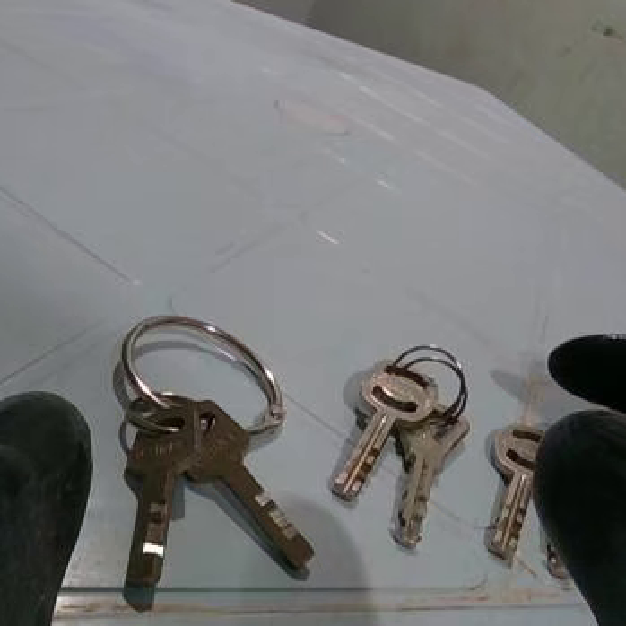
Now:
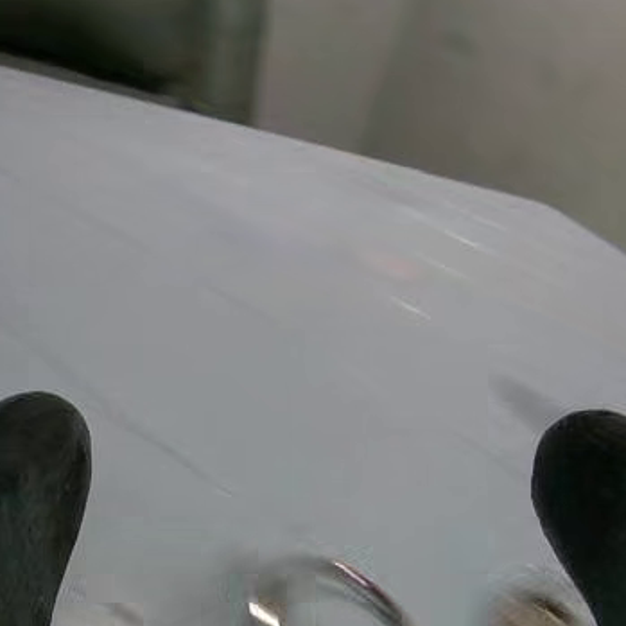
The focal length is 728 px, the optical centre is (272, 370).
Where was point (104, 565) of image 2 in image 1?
out of view
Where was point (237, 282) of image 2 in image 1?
[148, 105]
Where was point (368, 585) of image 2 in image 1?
[234, 342]
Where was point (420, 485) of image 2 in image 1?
[304, 279]
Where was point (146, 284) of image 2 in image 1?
[48, 92]
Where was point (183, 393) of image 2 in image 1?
[73, 181]
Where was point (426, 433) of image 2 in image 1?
[319, 243]
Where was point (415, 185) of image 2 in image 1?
[354, 56]
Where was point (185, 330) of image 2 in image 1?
[84, 134]
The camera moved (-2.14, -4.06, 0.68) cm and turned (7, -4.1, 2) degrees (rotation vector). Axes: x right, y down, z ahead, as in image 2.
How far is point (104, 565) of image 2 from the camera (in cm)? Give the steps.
Match in image 1: out of view, so can't triangulate
Depth by eye: about 17.3 cm
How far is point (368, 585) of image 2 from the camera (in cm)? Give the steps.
Match in image 1: (234, 342)
Lens distortion: small
With the camera's turn undone = (234, 342) rotated by (-7, 4.1, -2) degrees = (287, 432)
Shift in y = 432 - 585 = -153 px
Pixels from centre = 432 - 370 = 62 px
Depth = (focal length * move down - pixels from centre * move ahead) / shift = (728 * (-4.06) - 62 * 0.68) / (-153) = (-2955.68 - 42.16) / (-153) = -2997.84 / (-153) = 19.6 cm
